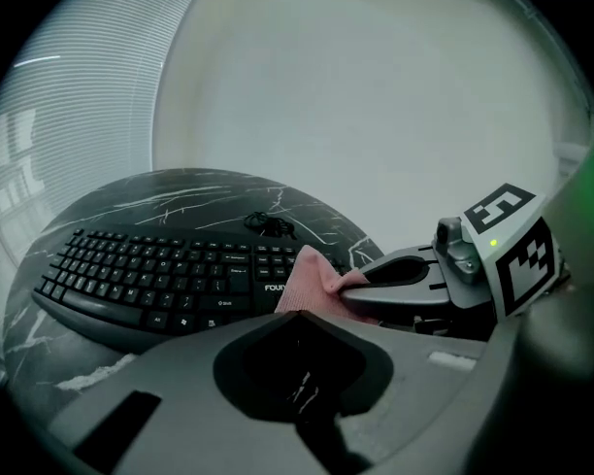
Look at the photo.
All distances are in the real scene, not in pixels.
The spot at (425,147) and the spot at (385,195) are 32.4 cm apart.
Weighing the spot at (425,147) against the spot at (171,201) for camera distance, the nearer is the spot at (171,201).
From the spot at (263,221) to the spot at (171,201) it is 21.3 cm.
The distance between the lens and the spot at (385,195) is 65.2 cm.
Seen from the camera, the spot at (365,221) lies further off than the spot at (263,221) by about 47.5 cm.
